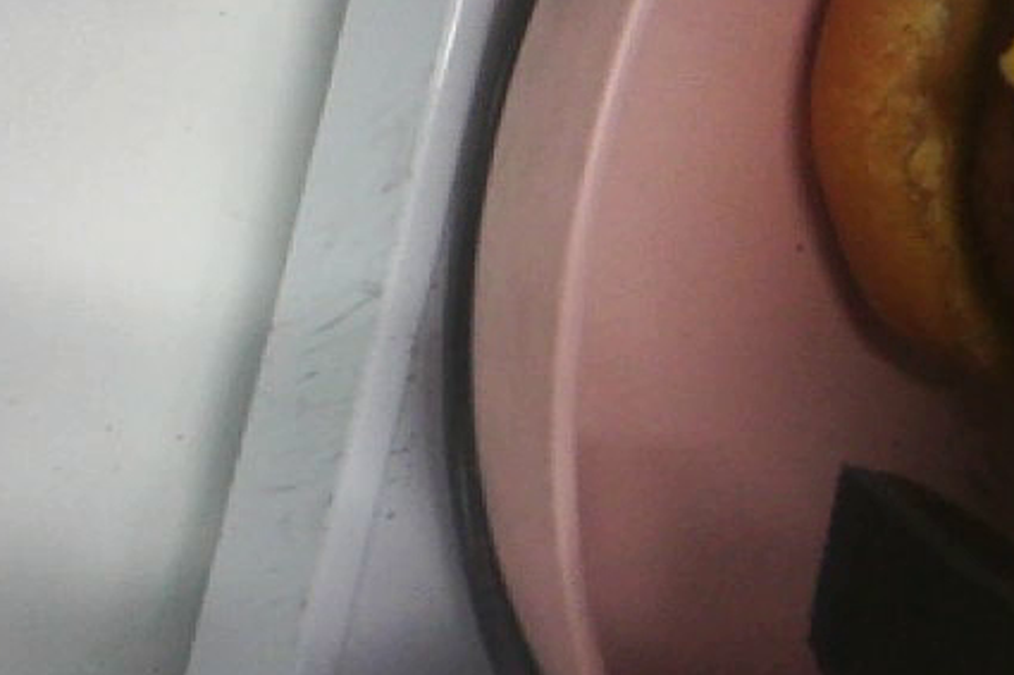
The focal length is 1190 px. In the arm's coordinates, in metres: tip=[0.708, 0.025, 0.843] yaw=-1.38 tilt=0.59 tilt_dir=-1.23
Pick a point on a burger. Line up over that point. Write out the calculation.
Burger: pixel (981, 72)
Spot straight below the gripper: (75, 318)
Error right in the image ≈ 0.113 m
Error up in the image ≈ 0.040 m
Image right, in the arm's axes = (cos(yaw), sin(yaw)) = (cos(-1.38), sin(-1.38)) = (0.190, -0.982)
Image up, in the arm's axes = (-sin(yaw), cos(yaw)) = (0.982, 0.190)
Move = error right * image right + error up * image up = 0.113 * (0.190, -0.982) + 0.040 * (0.982, 0.190) = (0.061, -0.103) m
New position = tip + move = (0.708, 0.025) + (0.061, -0.103) = (0.769, -0.078) m
Distance to move = sqrt(0.061^2 + (-0.103)^2) = 0.120 m
Already lined up (within 0.02 m)? 0.120 >= 0.02, so no
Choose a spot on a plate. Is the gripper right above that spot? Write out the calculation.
Plate: pixel (681, 368)
Spot straight below the gripper: (75, 318)
Error right in the image ≈ 0.084 m
Error up in the image ≈ -0.009 m
Image right, in the arm's axes = (cos(yaw), sin(yaw)) = (cos(-1.38), sin(-1.38)) = (0.190, -0.982)
Image up, in the arm's axes = (-sin(yaw), cos(yaw)) = (0.982, 0.190)
Move = error right * image right + error up * image up = 0.084 * (0.190, -0.982) + (-0.009) * (0.982, 0.190) = (0.007, -0.084) m
New position = tip + move = (0.708, 0.025) + (0.007, -0.084) = (0.715, -0.059) m
Distance to move = sqrt(0.007^2 + (-0.084)^2) = 0.084 m
Lined up (within 0.02 m)? 0.084 >= 0.02, so no
